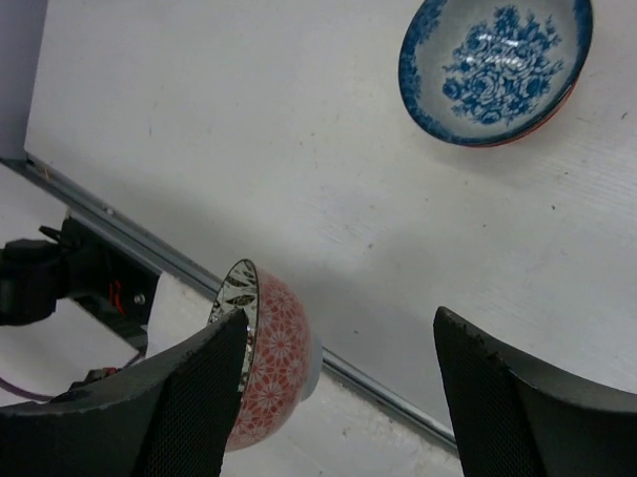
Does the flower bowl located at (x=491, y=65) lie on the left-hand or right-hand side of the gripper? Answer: Right.
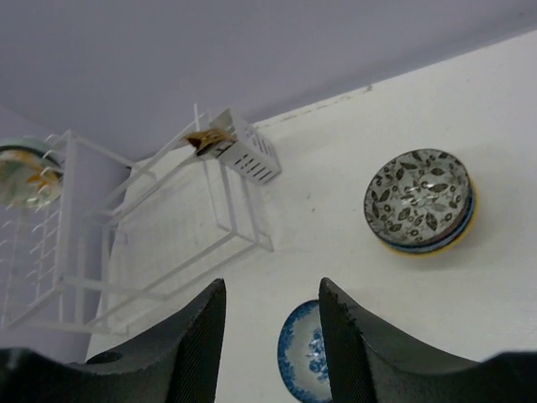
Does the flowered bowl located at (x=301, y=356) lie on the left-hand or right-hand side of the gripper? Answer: Right.
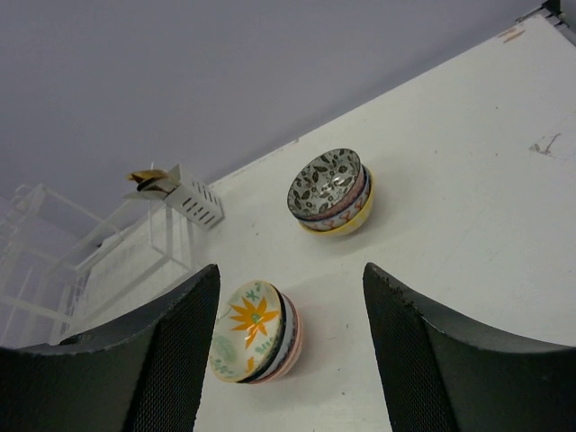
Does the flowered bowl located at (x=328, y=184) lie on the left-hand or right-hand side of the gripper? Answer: Right.
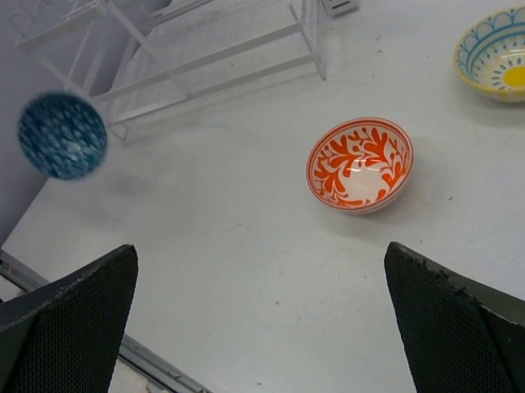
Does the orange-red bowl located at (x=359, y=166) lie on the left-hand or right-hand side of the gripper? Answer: Right.
